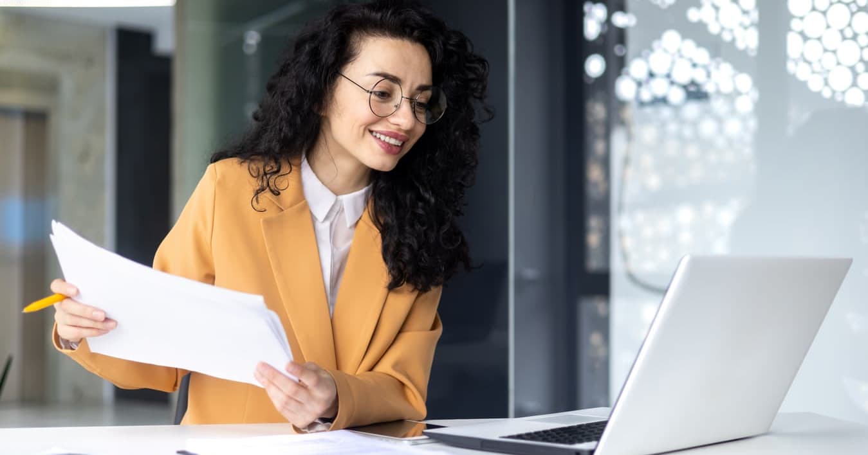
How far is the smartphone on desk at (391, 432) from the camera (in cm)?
134.5
